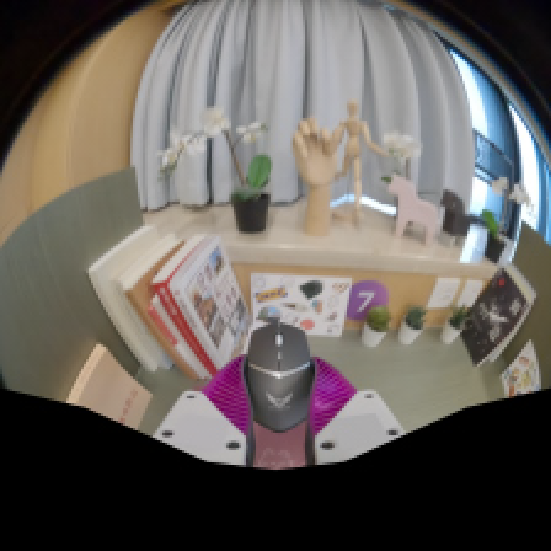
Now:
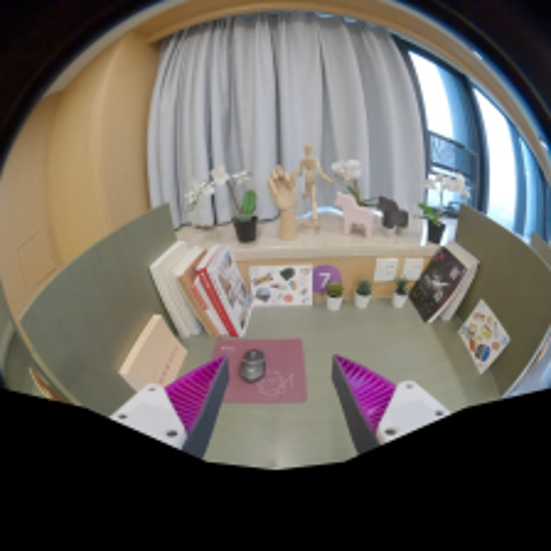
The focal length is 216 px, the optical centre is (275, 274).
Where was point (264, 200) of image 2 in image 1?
[281, 174]
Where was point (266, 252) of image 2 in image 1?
[281, 252]
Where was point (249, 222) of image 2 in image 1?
[257, 202]
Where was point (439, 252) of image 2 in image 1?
[498, 275]
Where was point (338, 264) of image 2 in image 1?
[387, 281]
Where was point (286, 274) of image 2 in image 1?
[310, 289]
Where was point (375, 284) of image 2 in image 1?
[428, 312]
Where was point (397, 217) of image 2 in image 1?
[460, 222]
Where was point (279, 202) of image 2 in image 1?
[308, 174]
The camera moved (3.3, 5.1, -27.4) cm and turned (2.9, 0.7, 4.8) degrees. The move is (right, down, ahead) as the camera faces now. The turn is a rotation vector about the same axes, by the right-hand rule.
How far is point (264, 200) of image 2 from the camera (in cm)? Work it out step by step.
Same point in image 1: (281, 174)
Lens distortion: too large to triangulate
Depth ≈ 91.3 cm
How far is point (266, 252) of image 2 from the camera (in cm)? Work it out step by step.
Same point in image 1: (281, 252)
Lens distortion: small
Corrected for the turn = (281, 252) rotated by (-2.9, -0.7, -4.8) degrees = (277, 263)
Disparity in x = 277 - 266 = 11 px
Pixels from centre = 277 - 275 = 2 px
Depth = (focal length · move right - pixels from centre · move ahead) / disparity = (216 · 3.3 - 2 · (-27.4)) / 11 = (712.8 - (-54.8)) / 11 = 767.6 / 11 = 69.8 cm
